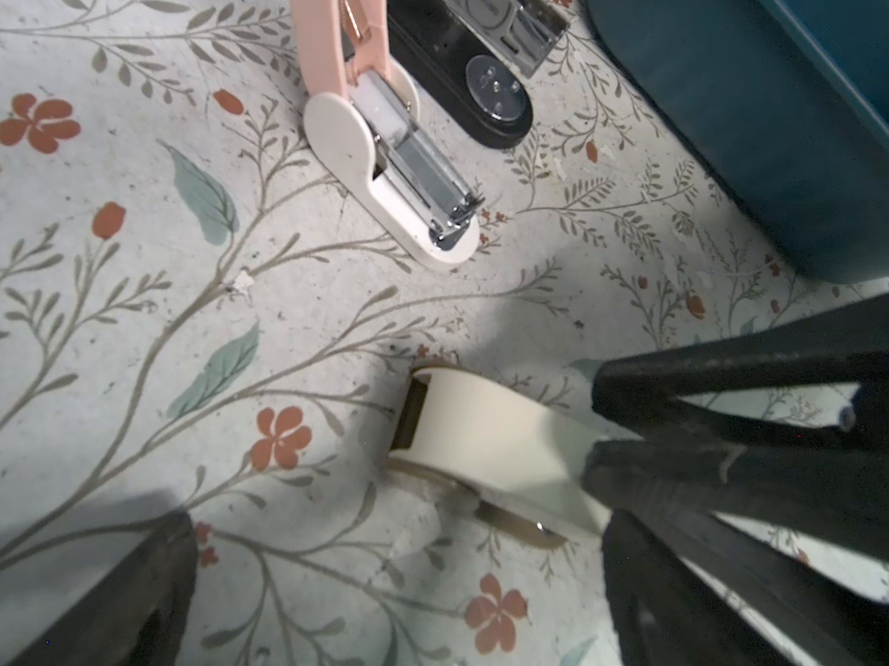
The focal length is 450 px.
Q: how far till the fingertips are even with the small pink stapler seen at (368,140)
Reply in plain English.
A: 0.069 meters.
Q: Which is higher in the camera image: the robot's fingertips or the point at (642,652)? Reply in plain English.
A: In the camera image, the robot's fingertips appear higher than the point at (642,652).
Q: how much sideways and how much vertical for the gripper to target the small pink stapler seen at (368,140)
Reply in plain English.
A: Move the gripper 0.007 meters to the left and 0.064 meters up.
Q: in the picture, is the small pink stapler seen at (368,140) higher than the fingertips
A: Yes.
